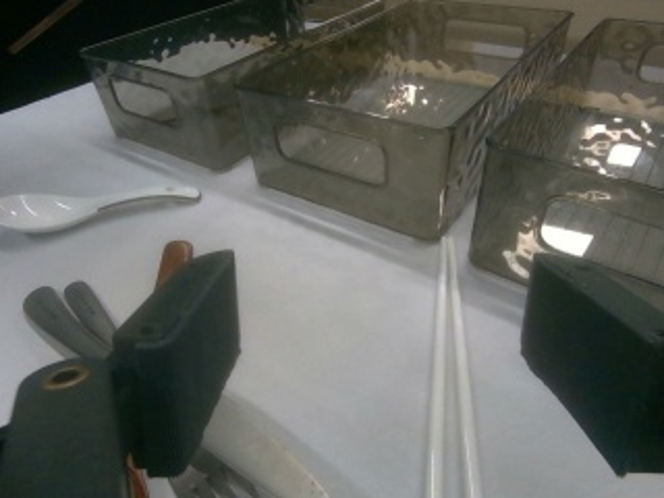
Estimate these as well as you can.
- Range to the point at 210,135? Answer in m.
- About 0.340 m from the camera.
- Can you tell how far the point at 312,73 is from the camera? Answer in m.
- Somewhere near 0.366 m.
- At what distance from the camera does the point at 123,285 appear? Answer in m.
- Depth: 0.268 m.
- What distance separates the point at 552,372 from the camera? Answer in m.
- The depth is 0.090 m.
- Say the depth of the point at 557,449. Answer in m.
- It's roughly 0.177 m from the lens.
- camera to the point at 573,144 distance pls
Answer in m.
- That's 0.356 m.
